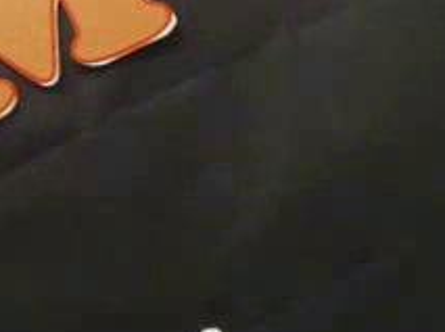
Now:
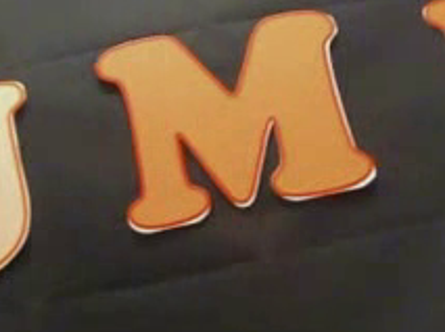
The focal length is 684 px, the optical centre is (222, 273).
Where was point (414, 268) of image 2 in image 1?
[241, 109]
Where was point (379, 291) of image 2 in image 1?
[211, 140]
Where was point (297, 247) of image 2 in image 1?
[117, 111]
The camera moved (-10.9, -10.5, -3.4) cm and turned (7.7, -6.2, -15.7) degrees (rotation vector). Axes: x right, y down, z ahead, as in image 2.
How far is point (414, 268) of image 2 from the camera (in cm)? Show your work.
Match in image 1: (241, 109)
Lens distortion: too large to triangulate
Estimated depth ≈ 104.6 cm
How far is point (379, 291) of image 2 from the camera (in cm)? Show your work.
Match in image 1: (211, 140)
Lens distortion: too large to triangulate
Estimated depth ≈ 104.6 cm
